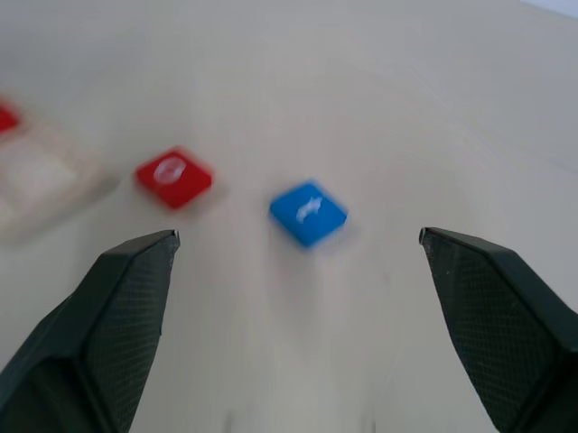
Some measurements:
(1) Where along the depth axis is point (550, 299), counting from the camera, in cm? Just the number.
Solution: 6.3
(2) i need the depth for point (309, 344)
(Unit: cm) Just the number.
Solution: 16.0
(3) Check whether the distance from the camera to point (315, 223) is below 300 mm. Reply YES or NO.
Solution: YES
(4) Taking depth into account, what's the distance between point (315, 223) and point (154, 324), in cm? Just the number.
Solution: 12.5
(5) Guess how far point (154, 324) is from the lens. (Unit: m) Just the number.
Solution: 0.083
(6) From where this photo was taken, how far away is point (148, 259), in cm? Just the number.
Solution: 8.0
